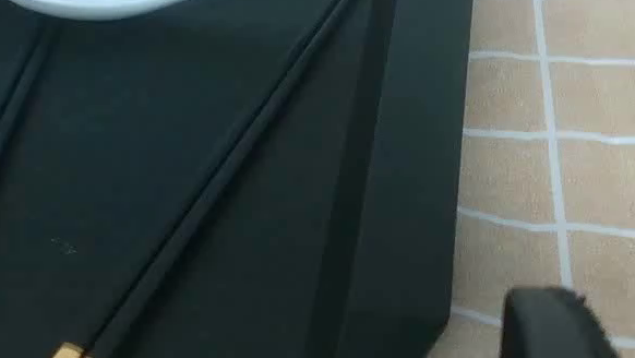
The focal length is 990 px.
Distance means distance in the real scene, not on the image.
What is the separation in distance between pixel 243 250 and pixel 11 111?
103 millimetres

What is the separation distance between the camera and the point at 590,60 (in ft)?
1.141

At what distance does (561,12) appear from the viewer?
1.206 feet

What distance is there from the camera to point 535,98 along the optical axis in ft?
1.105

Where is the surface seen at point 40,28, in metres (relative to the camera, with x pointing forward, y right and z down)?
(0.365, -0.104, -0.056)

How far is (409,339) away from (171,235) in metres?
0.091

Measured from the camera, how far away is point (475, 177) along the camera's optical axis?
31.3cm

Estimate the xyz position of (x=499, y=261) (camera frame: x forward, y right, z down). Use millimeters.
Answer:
(291, 52, 24)

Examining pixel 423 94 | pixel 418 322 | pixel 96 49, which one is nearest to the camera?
pixel 418 322

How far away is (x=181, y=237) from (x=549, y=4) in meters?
0.171

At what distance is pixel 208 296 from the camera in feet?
0.911

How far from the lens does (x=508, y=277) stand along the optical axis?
0.286 meters

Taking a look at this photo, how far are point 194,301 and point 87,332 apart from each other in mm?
30

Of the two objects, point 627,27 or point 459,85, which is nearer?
point 459,85

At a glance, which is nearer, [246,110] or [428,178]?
[428,178]

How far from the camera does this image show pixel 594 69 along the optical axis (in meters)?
0.345

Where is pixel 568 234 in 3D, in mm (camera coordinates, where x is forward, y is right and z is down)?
(296, 73, 16)

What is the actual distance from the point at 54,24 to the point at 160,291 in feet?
0.449

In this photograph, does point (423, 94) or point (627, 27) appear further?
point (627, 27)

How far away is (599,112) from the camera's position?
1.084 ft

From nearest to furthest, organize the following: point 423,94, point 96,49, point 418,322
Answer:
1. point 418,322
2. point 423,94
3. point 96,49

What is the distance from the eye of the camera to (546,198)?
1.006ft

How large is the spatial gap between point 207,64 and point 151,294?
0.332ft
